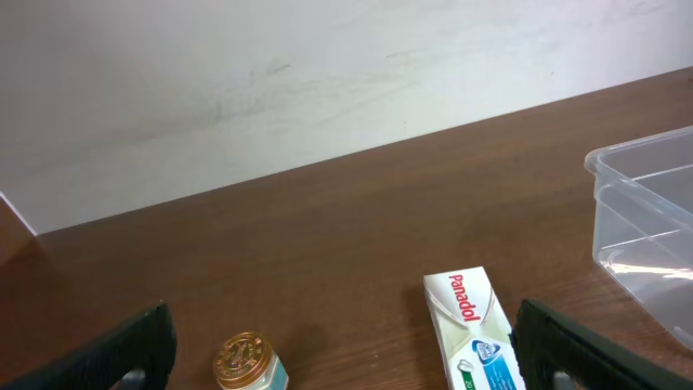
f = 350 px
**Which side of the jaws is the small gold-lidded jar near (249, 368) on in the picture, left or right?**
left

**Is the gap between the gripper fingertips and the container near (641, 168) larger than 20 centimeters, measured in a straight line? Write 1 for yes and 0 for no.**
1

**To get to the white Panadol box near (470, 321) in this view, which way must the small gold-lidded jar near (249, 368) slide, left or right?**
right

